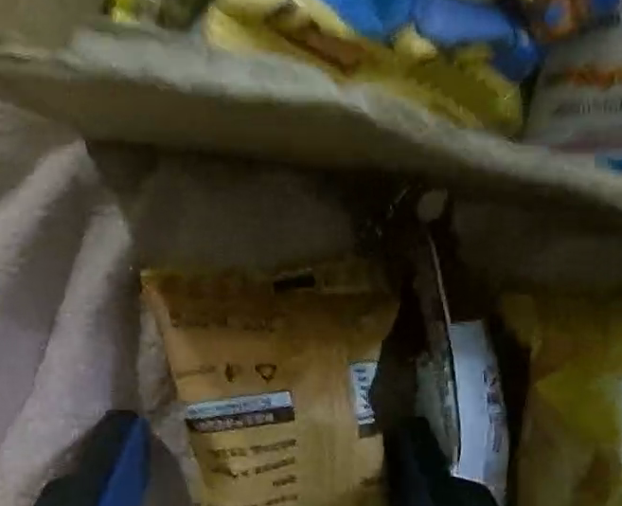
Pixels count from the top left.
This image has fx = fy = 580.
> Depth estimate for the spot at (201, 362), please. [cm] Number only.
10.2
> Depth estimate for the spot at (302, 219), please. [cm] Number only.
13.0
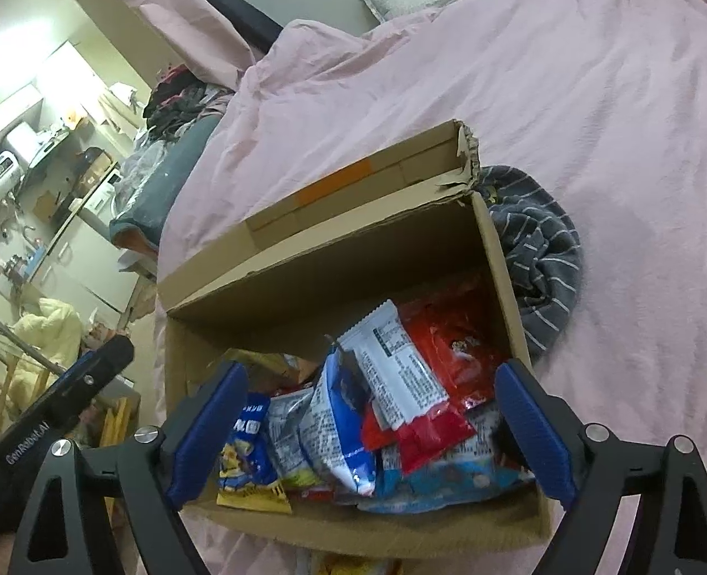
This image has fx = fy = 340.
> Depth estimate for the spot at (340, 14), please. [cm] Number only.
113.7
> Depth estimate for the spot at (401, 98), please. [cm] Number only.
60.0
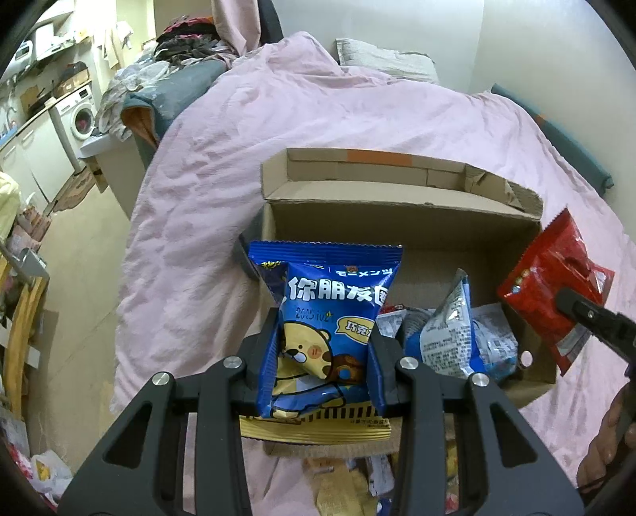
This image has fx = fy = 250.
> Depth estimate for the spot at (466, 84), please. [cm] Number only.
117.8
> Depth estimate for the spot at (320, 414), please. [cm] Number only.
8.7
